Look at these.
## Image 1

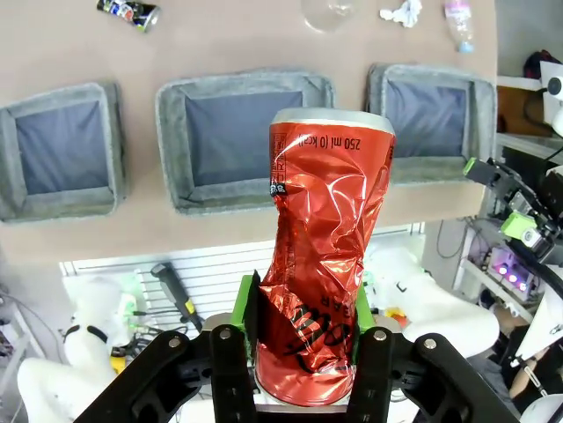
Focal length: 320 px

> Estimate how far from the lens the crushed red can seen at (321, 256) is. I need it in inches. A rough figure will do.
5 in.
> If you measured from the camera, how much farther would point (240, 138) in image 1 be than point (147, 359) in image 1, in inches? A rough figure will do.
18 in.
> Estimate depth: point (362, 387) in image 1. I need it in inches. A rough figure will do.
3 in.
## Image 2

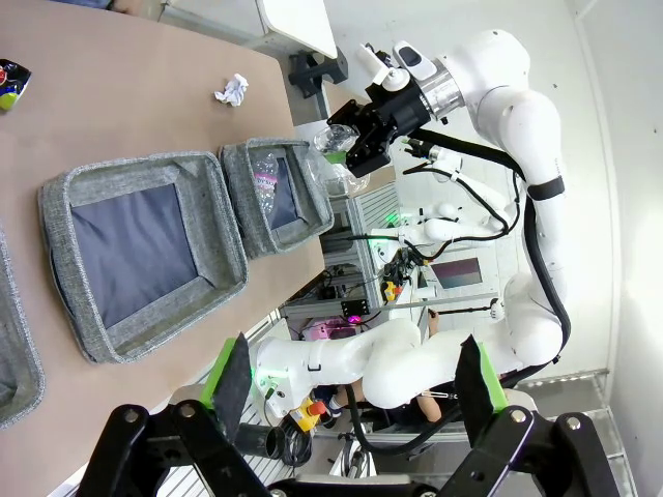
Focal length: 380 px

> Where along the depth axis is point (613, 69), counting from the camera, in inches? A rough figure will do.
70 in.
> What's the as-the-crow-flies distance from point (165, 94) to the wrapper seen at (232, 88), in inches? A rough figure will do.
7 in.
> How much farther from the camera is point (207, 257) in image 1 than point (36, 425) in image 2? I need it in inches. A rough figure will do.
20 in.
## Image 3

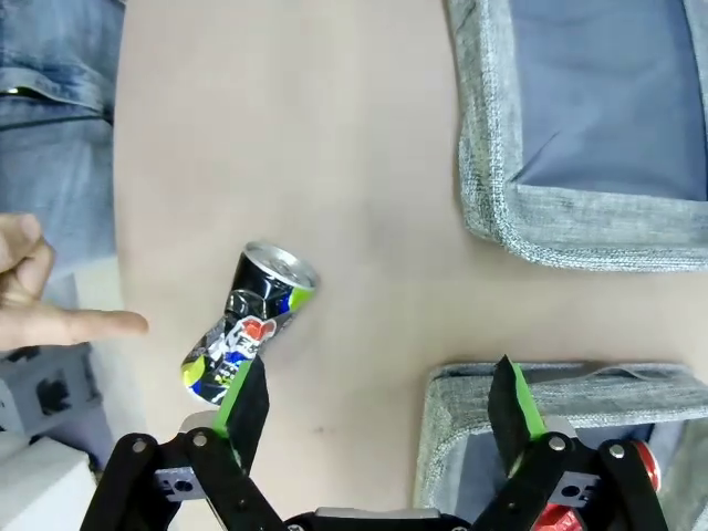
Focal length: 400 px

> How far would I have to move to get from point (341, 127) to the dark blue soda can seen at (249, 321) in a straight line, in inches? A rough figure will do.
5 in.
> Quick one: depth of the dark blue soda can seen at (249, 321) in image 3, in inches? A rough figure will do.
9 in.
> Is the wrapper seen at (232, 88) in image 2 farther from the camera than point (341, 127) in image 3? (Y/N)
Y.
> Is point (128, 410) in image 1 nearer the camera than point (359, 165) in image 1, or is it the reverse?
Point (128, 410) in image 1.
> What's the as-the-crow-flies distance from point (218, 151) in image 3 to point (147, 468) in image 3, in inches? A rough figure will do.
9 in.
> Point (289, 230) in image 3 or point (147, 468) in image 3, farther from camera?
Point (289, 230) in image 3.
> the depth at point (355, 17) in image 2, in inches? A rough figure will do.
95 in.
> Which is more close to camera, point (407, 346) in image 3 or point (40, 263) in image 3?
Point (40, 263) in image 3.
